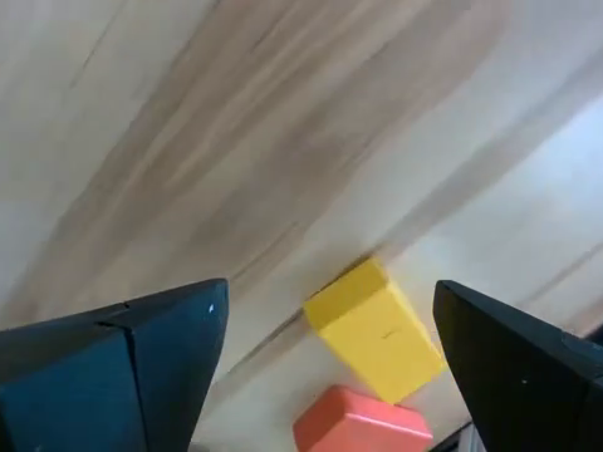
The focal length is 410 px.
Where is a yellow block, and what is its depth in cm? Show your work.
Pixel: (361, 314)
Opposite edges: (341, 359), (412, 309)
Size in pixels = sqrt((412 - 341)^2 + (359 - 309)^2) = 87 px
True size: about 3.1 cm
Distance from the camera = focal length * true size / size in pixels = 410 * 3.1 / 87 = 14.6 cm
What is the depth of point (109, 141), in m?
0.10
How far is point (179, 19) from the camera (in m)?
0.09
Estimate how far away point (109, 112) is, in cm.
9.8
